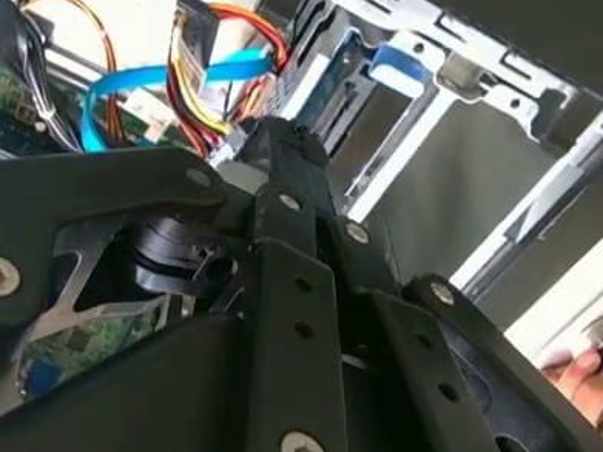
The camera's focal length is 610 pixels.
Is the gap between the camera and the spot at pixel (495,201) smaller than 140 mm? no
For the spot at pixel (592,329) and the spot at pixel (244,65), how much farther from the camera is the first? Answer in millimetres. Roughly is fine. Just about 219 mm.
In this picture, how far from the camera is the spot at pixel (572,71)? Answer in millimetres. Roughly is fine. That's 171 mm.
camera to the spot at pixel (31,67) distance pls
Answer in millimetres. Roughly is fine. It's 256 mm away.
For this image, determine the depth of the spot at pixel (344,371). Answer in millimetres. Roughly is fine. 92 mm.
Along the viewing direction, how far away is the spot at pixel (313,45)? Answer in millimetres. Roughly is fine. Somewhere near 231 mm.
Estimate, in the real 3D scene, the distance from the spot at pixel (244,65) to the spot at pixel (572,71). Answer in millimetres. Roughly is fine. Roughly 123 mm in a straight line.
